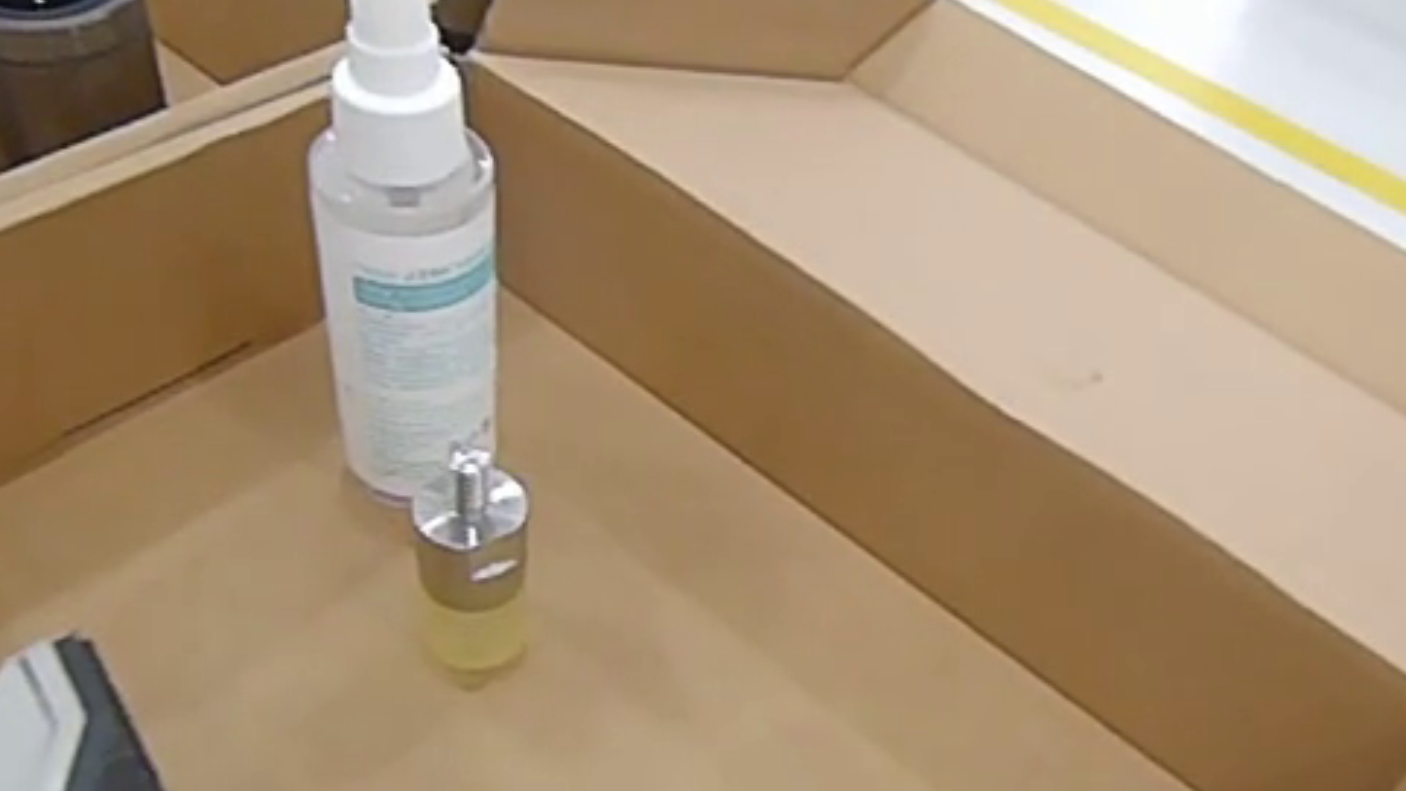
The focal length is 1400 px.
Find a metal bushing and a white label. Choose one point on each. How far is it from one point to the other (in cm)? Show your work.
Metal bushing: pixel (39, 13), depth ≈ 39.9 cm
White label: pixel (415, 302), depth ≈ 32.2 cm
Gap across the image ≈ 17.0 cm
Depth gap = 39.9 − 32.2 = 7.7 cm
Total distance = √(gap across the image² + depth gap²) = √(17.0² + 7.7²) = 18.7 cm
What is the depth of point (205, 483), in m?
0.36
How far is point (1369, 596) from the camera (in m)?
0.33
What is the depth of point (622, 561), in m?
0.37
